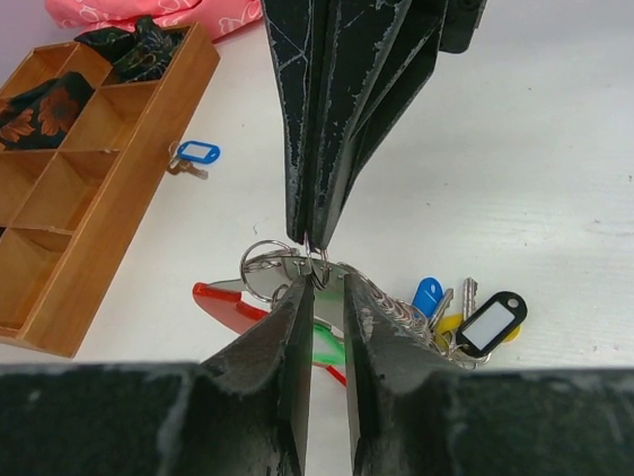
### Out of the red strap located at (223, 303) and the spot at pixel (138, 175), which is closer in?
The red strap located at (223, 303)

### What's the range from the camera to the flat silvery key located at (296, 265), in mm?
About 148 mm

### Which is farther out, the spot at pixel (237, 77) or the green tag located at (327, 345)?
The spot at pixel (237, 77)

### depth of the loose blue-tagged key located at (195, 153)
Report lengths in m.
About 0.422 m

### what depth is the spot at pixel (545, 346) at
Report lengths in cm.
About 24.3 cm

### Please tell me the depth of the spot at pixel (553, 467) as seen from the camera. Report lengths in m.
About 0.029 m

